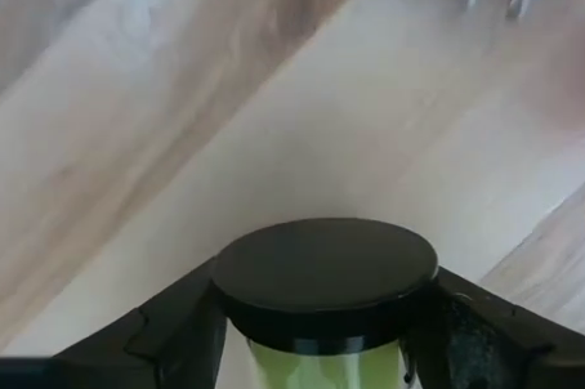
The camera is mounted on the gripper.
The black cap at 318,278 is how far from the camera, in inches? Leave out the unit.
3.3
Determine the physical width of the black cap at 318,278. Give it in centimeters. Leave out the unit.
4.1
